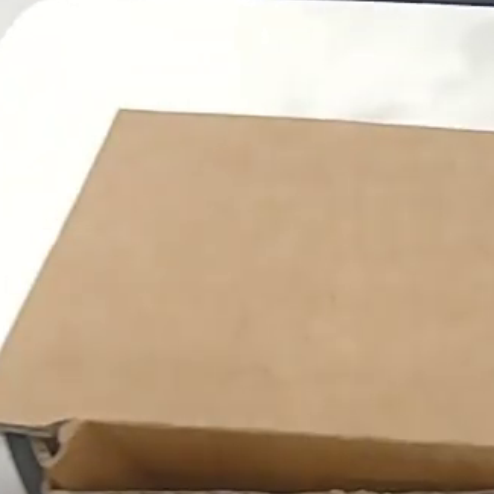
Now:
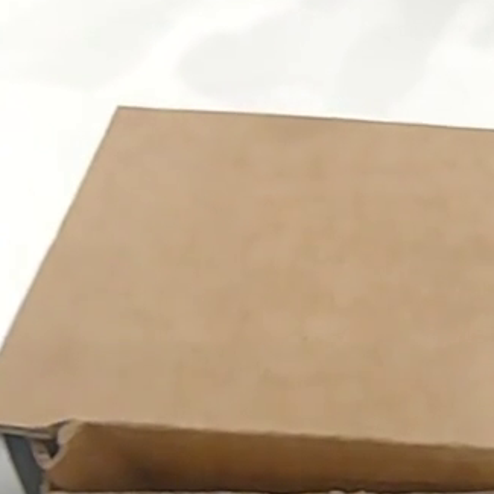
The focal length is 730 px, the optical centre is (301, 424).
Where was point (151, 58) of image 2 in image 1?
hidden
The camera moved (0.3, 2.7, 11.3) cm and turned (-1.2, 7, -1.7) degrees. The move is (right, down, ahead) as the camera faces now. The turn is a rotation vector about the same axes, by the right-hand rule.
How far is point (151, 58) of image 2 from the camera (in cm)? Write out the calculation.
Same point in image 1: hidden, so can't triangulate
Depth ≈ 28.8 cm
